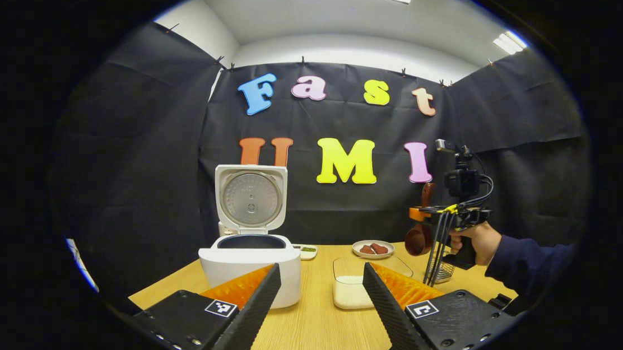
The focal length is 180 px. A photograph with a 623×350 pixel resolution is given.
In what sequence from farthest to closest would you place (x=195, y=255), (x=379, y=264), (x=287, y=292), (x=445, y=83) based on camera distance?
(x=445, y=83) > (x=195, y=255) > (x=379, y=264) > (x=287, y=292)

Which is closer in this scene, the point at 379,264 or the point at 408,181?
the point at 379,264

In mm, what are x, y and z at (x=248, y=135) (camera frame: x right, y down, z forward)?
(-385, -277, 1020)

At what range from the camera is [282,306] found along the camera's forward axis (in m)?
0.292

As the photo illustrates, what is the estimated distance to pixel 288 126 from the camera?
1.026 meters

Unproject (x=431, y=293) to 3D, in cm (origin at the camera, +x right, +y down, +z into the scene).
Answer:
(7.3, 8.3, 6.9)

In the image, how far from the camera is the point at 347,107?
1025mm

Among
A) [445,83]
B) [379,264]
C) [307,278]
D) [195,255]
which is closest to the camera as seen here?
[307,278]

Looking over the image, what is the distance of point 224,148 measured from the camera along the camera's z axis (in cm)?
98.6

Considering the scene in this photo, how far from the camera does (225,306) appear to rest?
6.1cm

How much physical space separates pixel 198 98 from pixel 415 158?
4.653ft

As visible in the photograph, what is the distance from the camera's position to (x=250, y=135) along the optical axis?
40.14 inches

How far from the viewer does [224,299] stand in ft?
0.240

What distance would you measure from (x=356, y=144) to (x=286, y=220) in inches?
24.59

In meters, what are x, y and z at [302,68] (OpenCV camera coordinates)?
(-0.085, -0.875, 1.080)

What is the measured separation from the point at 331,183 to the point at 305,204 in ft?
0.631

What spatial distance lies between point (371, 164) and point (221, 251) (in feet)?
2.875

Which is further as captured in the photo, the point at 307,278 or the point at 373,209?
the point at 373,209

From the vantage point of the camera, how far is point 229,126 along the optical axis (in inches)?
39.86

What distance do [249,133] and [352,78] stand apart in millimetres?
795

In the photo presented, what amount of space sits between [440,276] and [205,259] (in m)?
0.641

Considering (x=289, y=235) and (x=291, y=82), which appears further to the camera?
(x=291, y=82)

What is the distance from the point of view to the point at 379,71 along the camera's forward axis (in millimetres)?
1031
